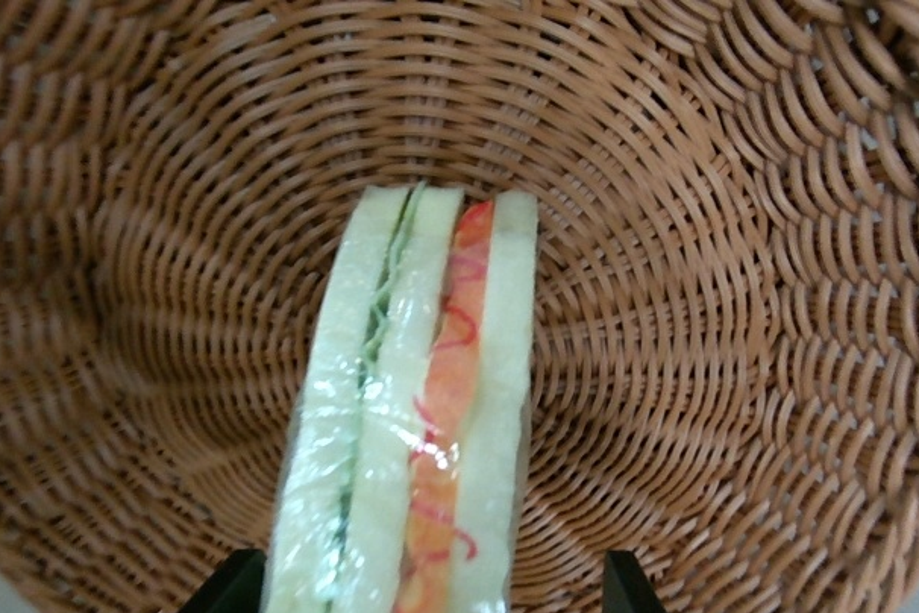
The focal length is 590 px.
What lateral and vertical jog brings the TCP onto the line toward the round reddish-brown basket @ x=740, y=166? 0.082 m to the right, 0.108 m up.
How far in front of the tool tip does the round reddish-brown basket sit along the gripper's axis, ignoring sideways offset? Roughly 0.013 m.
